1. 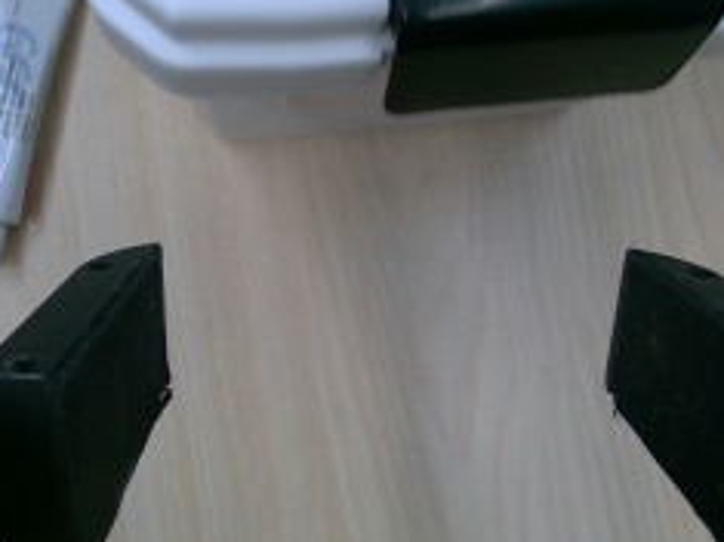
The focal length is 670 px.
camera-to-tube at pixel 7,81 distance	8.9 inches
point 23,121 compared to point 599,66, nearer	point 599,66
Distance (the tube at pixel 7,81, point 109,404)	7.7 inches
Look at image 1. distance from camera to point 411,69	5.0 inches
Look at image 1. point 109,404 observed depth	3.0 inches
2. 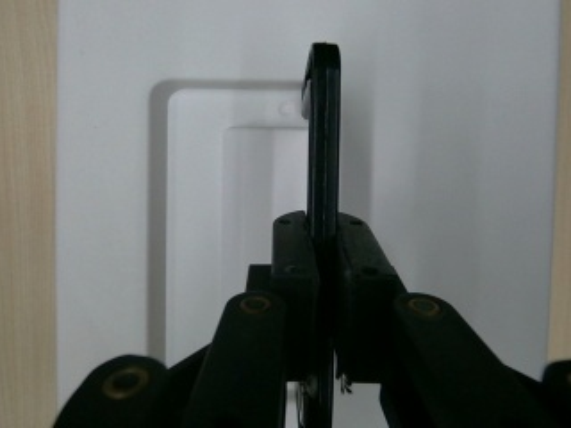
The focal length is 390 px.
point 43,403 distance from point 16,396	0.8 inches
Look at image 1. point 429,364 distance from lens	10.7 inches
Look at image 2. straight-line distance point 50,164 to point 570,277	16.7 inches
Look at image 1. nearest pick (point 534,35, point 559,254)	point 534,35
